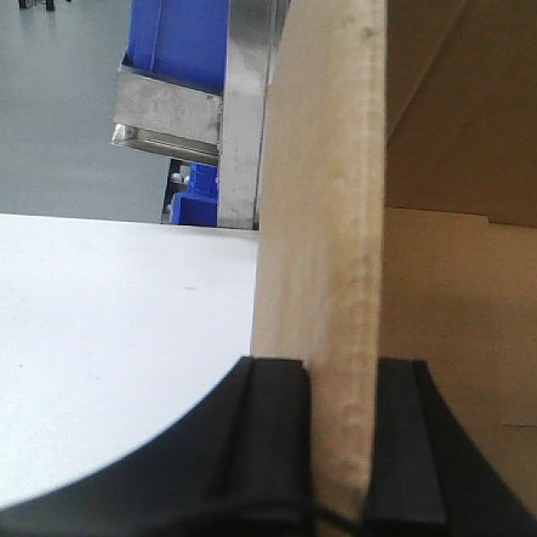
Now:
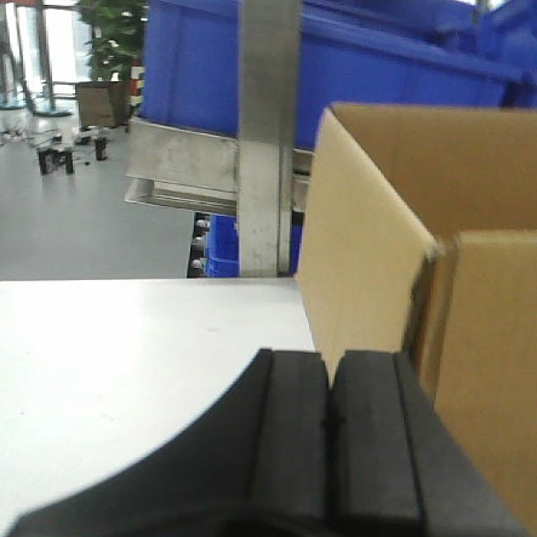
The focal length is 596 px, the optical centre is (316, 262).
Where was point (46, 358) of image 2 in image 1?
[39, 307]
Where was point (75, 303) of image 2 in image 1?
[63, 246]
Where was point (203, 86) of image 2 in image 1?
[192, 40]
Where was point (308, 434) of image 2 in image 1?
on the gripper
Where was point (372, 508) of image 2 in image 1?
on the gripper
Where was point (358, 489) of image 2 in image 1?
on the gripper
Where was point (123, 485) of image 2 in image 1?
on the gripper
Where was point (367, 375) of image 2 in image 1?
on the gripper
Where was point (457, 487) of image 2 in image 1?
on the gripper
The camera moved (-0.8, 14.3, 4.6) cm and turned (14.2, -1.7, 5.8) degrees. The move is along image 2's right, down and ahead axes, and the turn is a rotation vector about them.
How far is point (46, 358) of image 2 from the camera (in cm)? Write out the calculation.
Same point in image 1: (39, 307)
Lens distortion: small
Without the rotation = (39, 307) rotated by (-14.2, 1.7, -5.8) degrees = (59, 489)
Disparity in y = 489 - 358 = 131 px
Pixels from centre = 489 - 262 = 227 px
Depth = (focal length · move down - pixels from centre · move ahead) / disparity = (596 · 14.3 - 227 · 4.6) / 131 = (8522.8 - 1044.2) / 131 = 7478.6 / 131 = 57.1 cm
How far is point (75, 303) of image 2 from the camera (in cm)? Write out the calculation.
Same point in image 1: (63, 246)
Lens distortion: small
Without the rotation = (63, 246) rotated by (-14.2, 1.7, -5.8) degrees = (84, 421)
Disparity in y = 421 - 303 = 118 px
Pixels from centre = 421 - 262 = 159 px
Depth = (focal length · move down - pixels from centre · move ahead) / disparity = (596 · 14.3 - 159 · 4.6) / 118 = (8522.8 - 731.4) / 118 = 7791.4 / 118 = 66.0 cm
